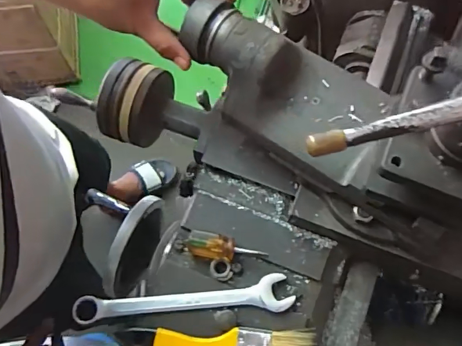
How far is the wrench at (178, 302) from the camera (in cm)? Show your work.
Edge pixels: (72, 309), (295, 295)
Real size across the line of sight ≈ 23.1 cm
Apparent size = √((295 − 72)² + (309 − 295)²) = 223 px
Focal length ≈ 430 px
Depth = focal length × real size / apparent size = 430 × 23.1 / 223 = 44.5 cm
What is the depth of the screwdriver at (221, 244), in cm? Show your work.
Edge pixels: (181, 240), (267, 257)
Real size across the line of sight ≈ 9.4 cm
Apparent size = √((267 − 181)² + (257 − 240)²) = 88 px
Depth = focal length × real size / apparent size = 430 × 9.4 / 88 = 45.9 cm
